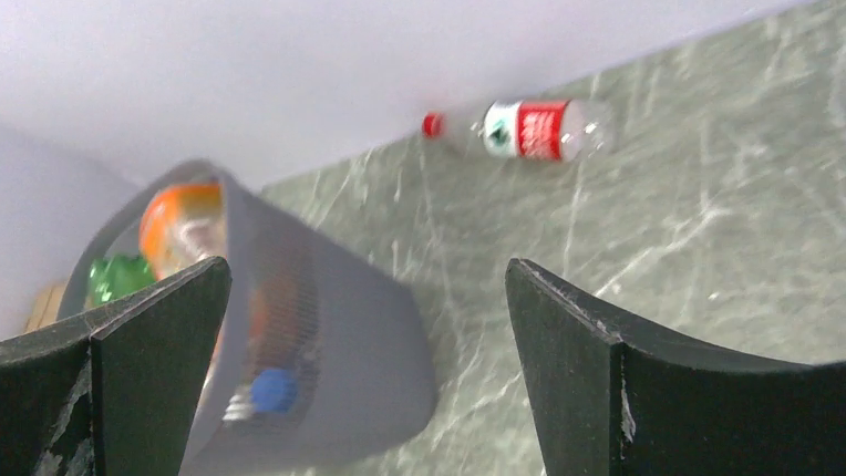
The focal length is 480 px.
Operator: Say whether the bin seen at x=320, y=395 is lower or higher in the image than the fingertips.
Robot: Lower.
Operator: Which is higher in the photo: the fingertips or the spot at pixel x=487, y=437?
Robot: The fingertips.
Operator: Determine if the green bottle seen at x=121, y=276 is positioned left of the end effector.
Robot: Yes.
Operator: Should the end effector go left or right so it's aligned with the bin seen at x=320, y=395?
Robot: Left.
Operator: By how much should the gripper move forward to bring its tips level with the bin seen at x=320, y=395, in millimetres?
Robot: 49 millimetres.
